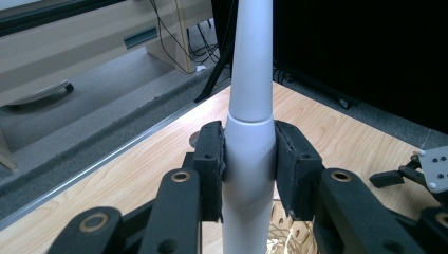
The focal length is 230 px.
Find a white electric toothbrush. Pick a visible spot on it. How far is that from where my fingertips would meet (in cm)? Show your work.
Where the fingertips would meet: pixel (243, 142), depth ≈ 11.4 cm
White electric toothbrush: pixel (249, 131), depth ≈ 8.8 cm
Ahead = object depth − fingertip depth = 8.8 − 11.4 = -2.6 cm
Right of the fingertips ≈ 0.0 cm
Down from the fingertips ≈ -0.6 cm
Distance = √(ahead² + right² + down²) = √((-2.6)² + 0.0² + (-0.6)²) = 2.7 cm
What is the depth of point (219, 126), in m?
0.105
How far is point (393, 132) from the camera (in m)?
1.307
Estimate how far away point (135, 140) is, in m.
1.291
